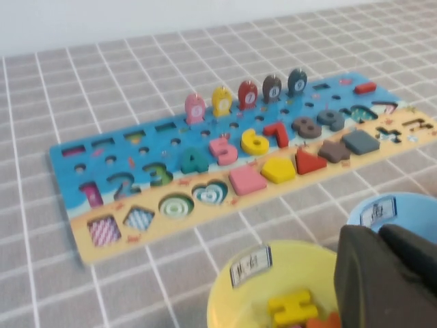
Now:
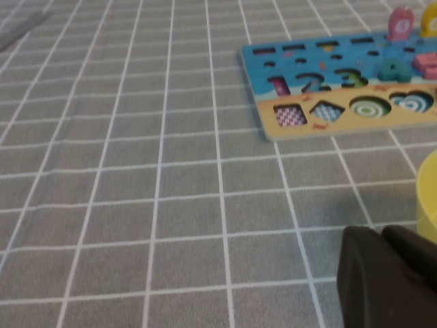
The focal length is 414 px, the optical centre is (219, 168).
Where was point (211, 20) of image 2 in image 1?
[14, 113]
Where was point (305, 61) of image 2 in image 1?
[115, 158]
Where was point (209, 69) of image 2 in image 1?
[17, 180]
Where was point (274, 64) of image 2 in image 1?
[84, 167]
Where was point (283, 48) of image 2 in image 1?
[92, 144]
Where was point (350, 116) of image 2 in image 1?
[160, 221]
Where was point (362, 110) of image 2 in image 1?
[171, 209]
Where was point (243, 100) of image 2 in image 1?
[56, 216]
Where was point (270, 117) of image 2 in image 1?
[84, 238]
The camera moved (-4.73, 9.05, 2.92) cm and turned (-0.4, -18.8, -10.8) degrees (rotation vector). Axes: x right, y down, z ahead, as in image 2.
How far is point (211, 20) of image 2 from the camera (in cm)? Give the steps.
In image 1: (14, 113)
Lens distortion: small
Without the rotation = (14, 113) rotated by (0.4, 18.8, 10.8) degrees = (176, 93)
Parallax in y = 93 - 20 = 73 px
Pixels from centre = 93 - 168 = -75 px
Depth = (focal length · move down - pixels from centre · move ahead) / parallax = (414 · 9.05 - (-75) · 2.92) / 73 = (3746.7 - (-219)) / 73 = 3965.7 / 73 = 54.3 cm
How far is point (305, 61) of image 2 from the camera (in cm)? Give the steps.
In image 1: (115, 158)
Lens distortion: small
Without the rotation = (115, 158) rotated by (0.4, 18.8, 10.8) degrees = (256, 149)
Parallax in y = 149 - 61 = 88 px
Pixels from centre = 149 - 168 = -19 px
Depth = (focal length · move down - pixels from centre · move ahead) / parallax = (414 · 9.05 - (-19) · 2.92) / 88 = (3746.7 - (-55.48)) / 88 = 3802.18 / 88 = 43.2 cm
